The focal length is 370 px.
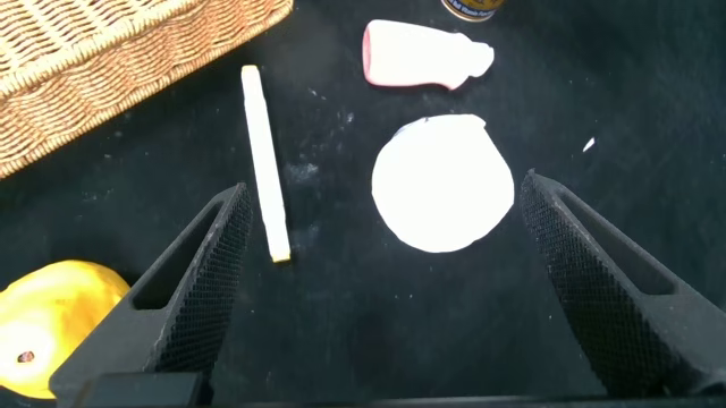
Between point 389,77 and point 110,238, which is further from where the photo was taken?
point 389,77

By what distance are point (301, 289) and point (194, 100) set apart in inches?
6.45

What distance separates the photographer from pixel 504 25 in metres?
0.369

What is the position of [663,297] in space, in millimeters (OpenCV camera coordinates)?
(64, 20, 76)

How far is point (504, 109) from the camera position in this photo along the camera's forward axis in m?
0.341

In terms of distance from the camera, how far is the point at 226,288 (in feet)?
0.317

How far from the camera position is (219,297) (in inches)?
3.62

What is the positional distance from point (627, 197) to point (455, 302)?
20.8cm

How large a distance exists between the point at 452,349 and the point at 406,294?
5.2cm

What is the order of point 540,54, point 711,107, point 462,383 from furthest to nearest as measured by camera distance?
1. point 711,107
2. point 540,54
3. point 462,383

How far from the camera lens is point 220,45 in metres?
0.283

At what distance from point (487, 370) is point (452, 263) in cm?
8.2

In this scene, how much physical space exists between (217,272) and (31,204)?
0.229 m

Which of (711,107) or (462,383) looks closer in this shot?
(462,383)

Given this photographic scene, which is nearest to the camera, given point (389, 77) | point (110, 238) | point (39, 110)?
point (39, 110)

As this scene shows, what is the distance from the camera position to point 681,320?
7.1cm

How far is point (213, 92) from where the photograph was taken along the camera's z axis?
0.927ft

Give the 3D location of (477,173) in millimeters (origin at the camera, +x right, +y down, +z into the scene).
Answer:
(92, -22, 278)

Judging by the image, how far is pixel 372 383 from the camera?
0.824 ft

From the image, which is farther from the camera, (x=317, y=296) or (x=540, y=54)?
(x=540, y=54)

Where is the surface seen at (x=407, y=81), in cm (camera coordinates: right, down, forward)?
(4.3, -10.1, 30.4)

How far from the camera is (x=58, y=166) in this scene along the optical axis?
0.245 m

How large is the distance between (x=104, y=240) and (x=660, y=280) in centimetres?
28.2
